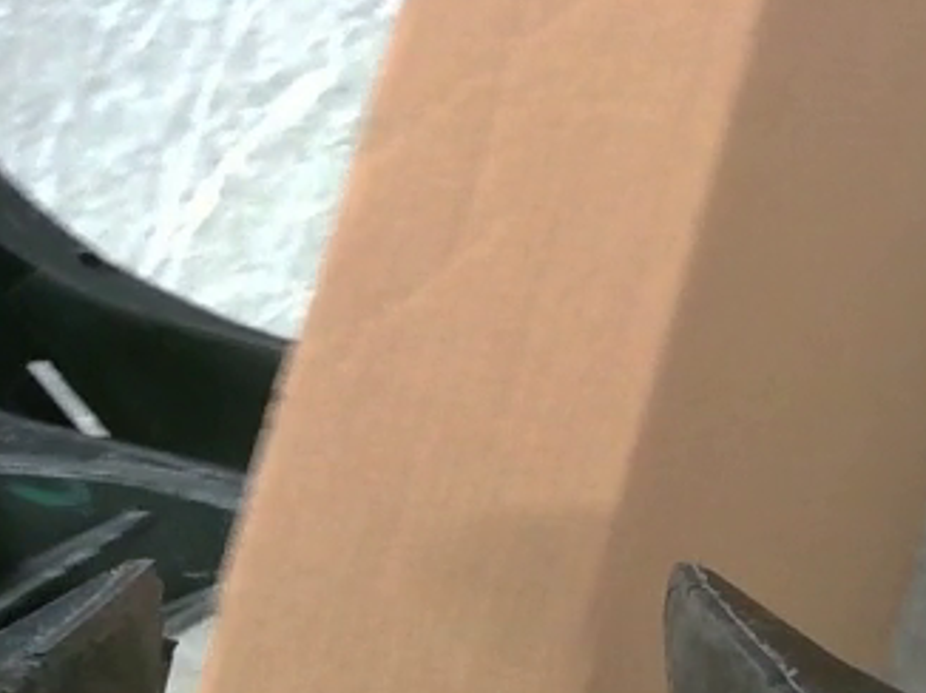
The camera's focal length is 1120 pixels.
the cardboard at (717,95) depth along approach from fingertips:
0.077 m
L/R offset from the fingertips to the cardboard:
0.047 m to the right
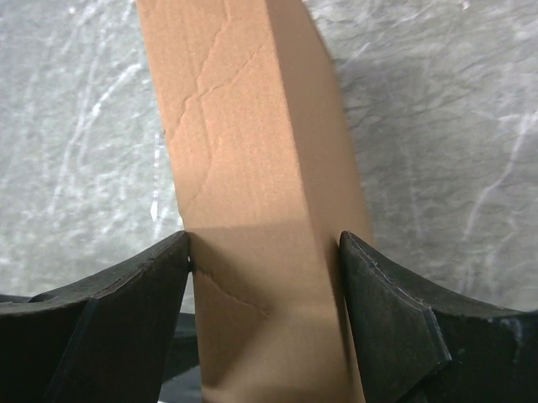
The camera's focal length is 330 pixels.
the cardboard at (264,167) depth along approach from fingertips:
0.015 m
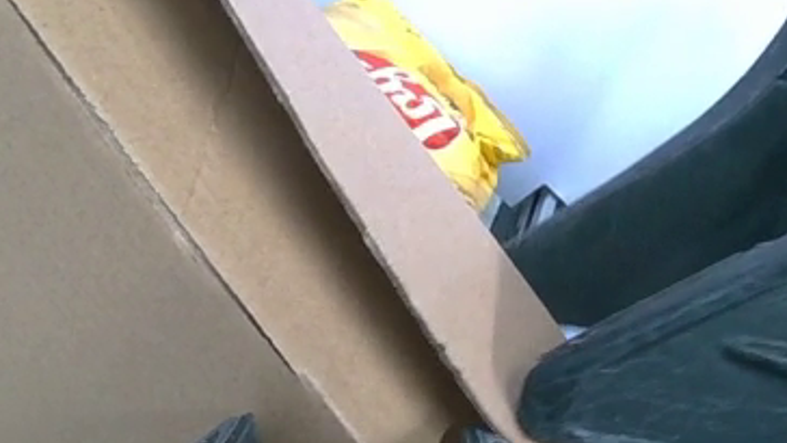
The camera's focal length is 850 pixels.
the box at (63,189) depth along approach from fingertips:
0.024 m
